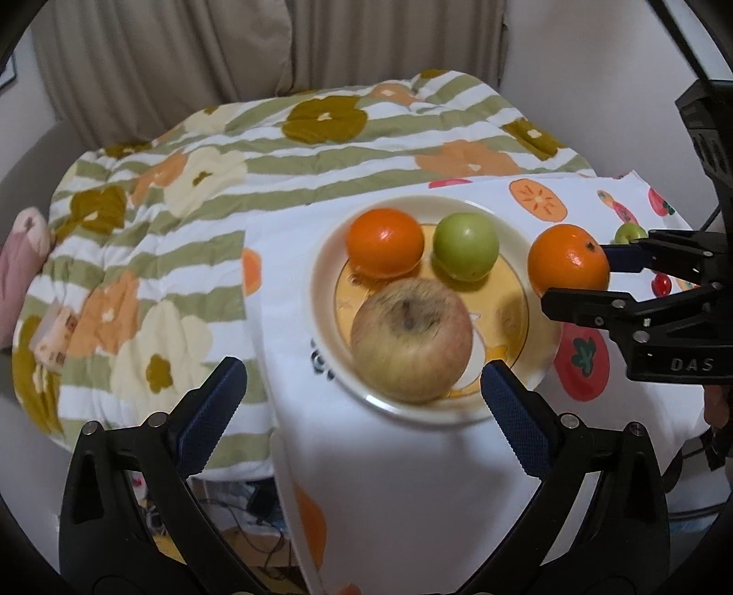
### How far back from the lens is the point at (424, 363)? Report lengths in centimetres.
13.1 centimeters

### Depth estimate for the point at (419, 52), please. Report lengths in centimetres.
95.5 centimeters

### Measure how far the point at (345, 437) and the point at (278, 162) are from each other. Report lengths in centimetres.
65.0 centimeters

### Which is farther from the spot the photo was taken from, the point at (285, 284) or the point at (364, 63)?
the point at (364, 63)

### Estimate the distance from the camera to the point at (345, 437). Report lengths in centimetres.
16.5 centimeters

